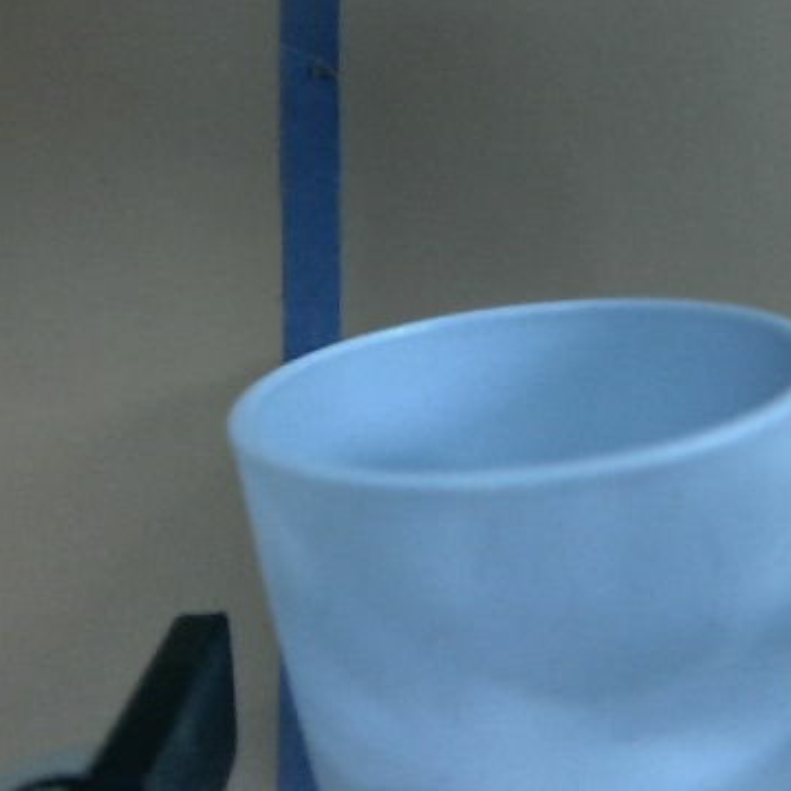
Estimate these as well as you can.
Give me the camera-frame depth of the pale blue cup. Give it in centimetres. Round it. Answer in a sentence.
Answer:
Seen from the camera, the pale blue cup lies at a depth of 14 centimetres.
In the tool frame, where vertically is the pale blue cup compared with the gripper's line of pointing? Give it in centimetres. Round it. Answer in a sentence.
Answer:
In the tool frame, the up-or-down offset from the tool line to the pale blue cup is 2 centimetres up.
